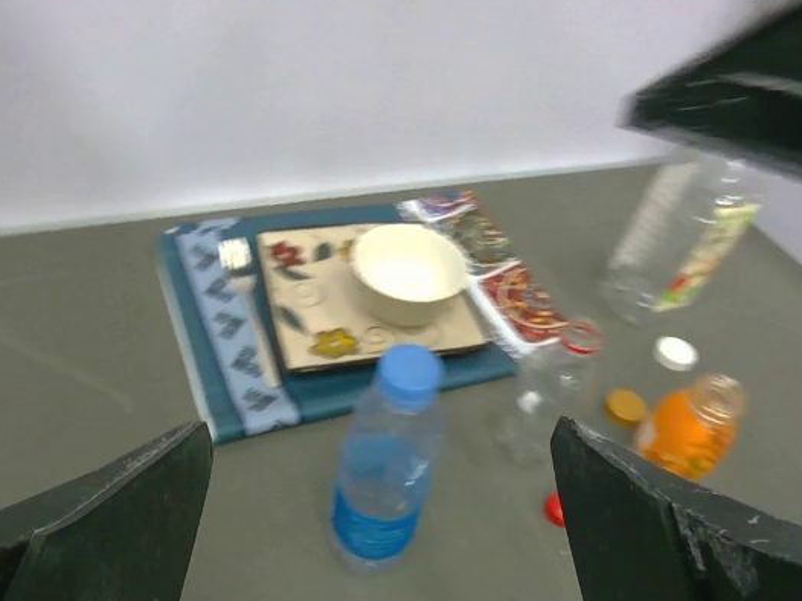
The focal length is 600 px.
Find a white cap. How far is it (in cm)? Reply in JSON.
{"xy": [673, 353], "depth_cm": 64.6}
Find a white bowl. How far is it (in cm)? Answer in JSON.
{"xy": [407, 273], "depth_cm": 60.3}
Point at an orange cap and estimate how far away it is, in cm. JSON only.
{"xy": [624, 404], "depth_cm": 58.8}
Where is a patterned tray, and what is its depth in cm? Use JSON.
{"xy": [291, 304], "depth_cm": 61.3}
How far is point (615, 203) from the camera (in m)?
0.85
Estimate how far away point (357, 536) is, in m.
0.40
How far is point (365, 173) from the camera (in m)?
0.81
